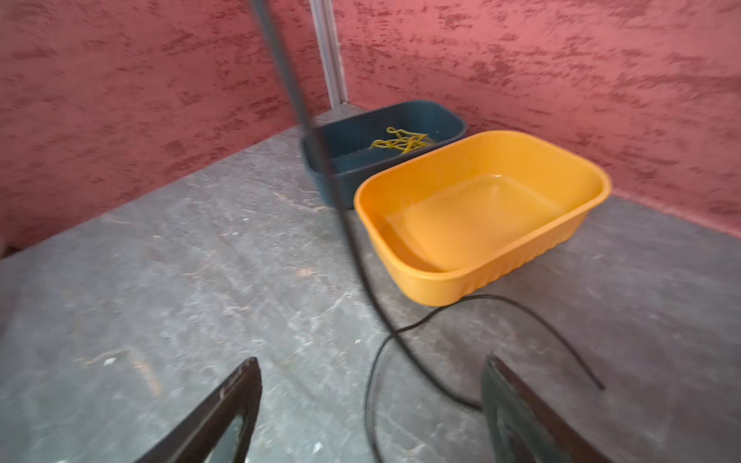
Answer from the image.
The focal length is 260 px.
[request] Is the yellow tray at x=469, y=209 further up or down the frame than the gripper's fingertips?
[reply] Up
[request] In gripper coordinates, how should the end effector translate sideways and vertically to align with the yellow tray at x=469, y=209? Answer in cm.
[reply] Right 14.1 cm and down 5.2 cm
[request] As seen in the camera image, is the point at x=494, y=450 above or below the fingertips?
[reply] Below
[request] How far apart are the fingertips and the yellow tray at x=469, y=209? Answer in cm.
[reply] About 29.5 cm
